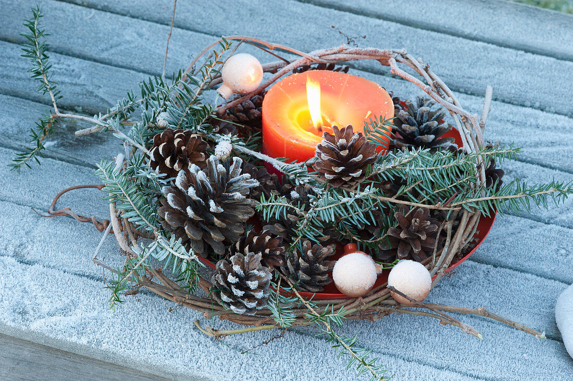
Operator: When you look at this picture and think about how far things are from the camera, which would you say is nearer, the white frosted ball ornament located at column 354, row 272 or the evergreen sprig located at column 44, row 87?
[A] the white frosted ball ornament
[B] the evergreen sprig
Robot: A
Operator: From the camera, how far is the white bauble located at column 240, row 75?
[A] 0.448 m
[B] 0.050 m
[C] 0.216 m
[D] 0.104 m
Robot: A
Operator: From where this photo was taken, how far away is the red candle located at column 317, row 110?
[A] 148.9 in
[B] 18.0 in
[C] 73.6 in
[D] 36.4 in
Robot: B
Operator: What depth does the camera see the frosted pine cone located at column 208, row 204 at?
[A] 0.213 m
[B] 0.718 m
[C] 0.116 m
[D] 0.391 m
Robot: D
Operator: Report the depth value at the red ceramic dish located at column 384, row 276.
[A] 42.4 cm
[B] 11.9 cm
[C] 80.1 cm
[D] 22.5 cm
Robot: A
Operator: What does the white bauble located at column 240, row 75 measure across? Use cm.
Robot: 2.4 cm
